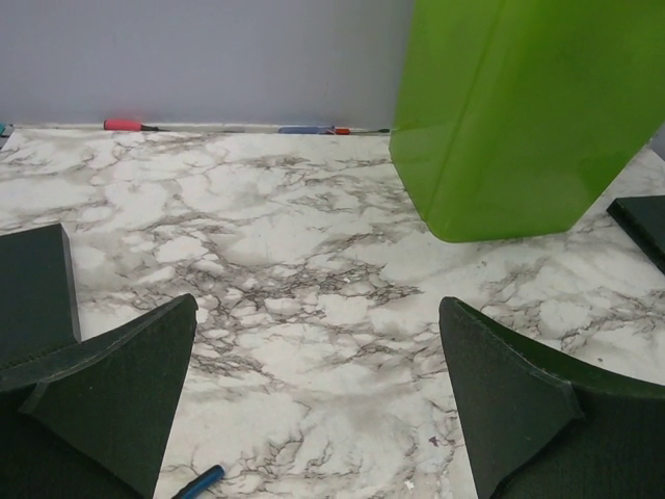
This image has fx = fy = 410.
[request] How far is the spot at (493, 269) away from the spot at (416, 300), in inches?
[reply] Around 4.8in.
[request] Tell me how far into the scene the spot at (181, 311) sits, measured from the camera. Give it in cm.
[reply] The spot at (181, 311) sits about 13.5cm away.
